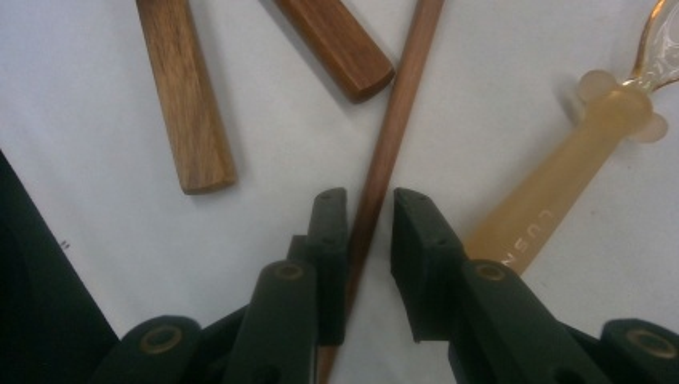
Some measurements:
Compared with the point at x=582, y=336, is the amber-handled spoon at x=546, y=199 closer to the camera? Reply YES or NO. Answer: NO
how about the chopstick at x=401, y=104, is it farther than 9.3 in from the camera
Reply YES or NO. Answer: NO
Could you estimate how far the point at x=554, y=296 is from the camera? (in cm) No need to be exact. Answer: Estimated at 11 cm.
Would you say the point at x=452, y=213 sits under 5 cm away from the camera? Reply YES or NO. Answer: NO
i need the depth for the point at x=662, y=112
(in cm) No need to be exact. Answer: 11 cm.
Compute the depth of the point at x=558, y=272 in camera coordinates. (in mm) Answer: Depth: 110 mm.
